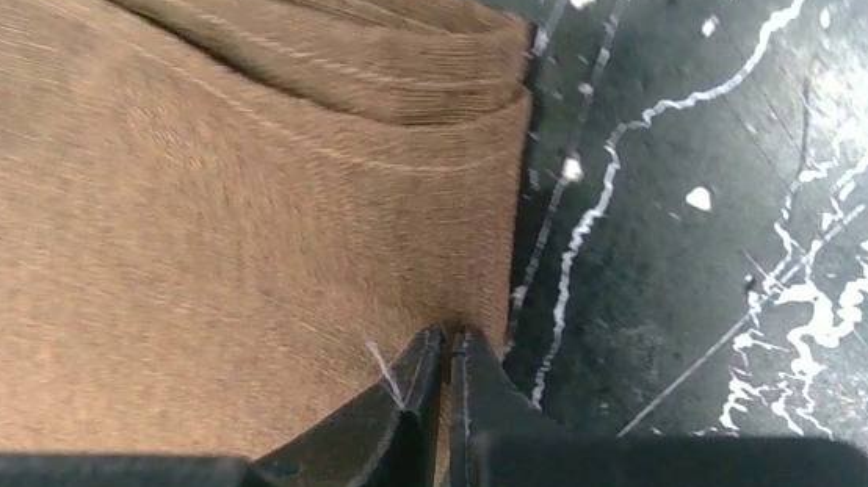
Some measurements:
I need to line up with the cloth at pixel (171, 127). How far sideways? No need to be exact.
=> 65 mm to the left.
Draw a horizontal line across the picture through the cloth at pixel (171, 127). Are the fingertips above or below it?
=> Below.
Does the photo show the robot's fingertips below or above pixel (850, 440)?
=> Above.
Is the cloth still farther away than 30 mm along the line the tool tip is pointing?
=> Yes.
